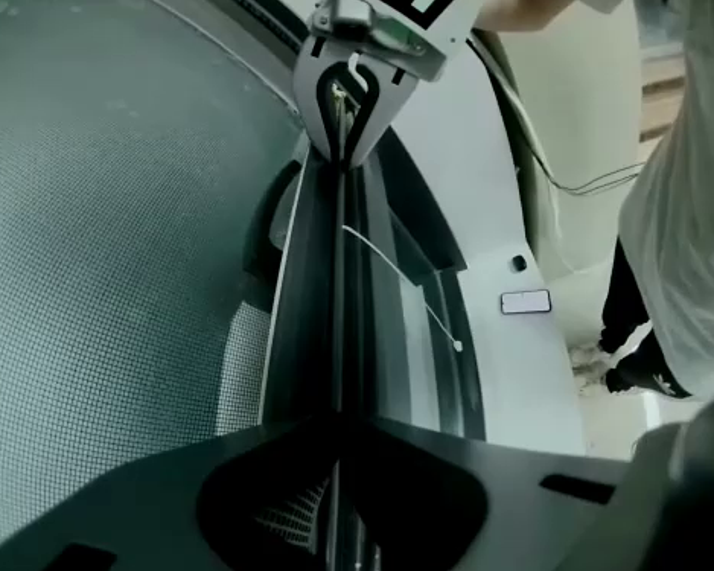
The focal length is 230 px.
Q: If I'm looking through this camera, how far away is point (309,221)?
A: 155 mm
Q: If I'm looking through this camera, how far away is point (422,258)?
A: 852 mm
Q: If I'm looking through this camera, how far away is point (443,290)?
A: 891 mm
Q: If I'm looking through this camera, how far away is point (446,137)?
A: 504 mm
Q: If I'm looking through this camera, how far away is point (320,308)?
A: 134 mm
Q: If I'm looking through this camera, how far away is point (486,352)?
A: 739 mm
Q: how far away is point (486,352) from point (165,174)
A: 908 mm
